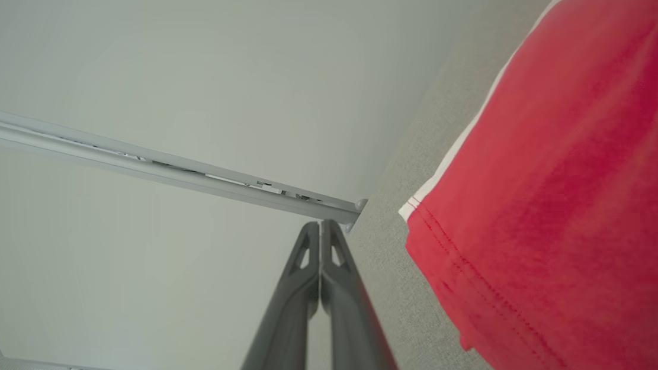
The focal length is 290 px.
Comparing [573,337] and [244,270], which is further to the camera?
[244,270]

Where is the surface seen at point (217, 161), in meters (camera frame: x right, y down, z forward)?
(-0.225, -0.047, 0.577)

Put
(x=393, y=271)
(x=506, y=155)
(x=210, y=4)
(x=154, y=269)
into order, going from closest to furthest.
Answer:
(x=506, y=155) → (x=393, y=271) → (x=210, y=4) → (x=154, y=269)

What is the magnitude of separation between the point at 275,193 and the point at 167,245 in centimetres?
30.8

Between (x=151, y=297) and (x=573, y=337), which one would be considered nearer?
(x=573, y=337)

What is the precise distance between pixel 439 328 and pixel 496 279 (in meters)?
0.120

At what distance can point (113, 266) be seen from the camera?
0.698 meters

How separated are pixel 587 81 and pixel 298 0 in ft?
1.426

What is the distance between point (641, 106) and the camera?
0.087 metres

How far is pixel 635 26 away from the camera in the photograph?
0.097 meters

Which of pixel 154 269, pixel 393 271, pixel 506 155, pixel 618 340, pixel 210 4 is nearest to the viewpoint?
pixel 618 340

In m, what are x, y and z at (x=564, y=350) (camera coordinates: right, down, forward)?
(0.079, 0.056, 0.099)

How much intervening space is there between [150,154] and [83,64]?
0.181 meters

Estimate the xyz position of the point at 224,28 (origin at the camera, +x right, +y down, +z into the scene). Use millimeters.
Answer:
(-166, -247, 444)

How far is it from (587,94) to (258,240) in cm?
68.0

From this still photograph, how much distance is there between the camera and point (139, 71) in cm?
45.4

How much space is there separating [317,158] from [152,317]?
706mm

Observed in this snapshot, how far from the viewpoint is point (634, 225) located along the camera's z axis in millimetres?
85

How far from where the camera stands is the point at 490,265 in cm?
12.6

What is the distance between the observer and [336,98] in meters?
0.543

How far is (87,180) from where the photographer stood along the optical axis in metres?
0.551

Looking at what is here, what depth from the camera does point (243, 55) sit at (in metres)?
0.474

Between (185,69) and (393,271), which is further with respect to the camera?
(185,69)
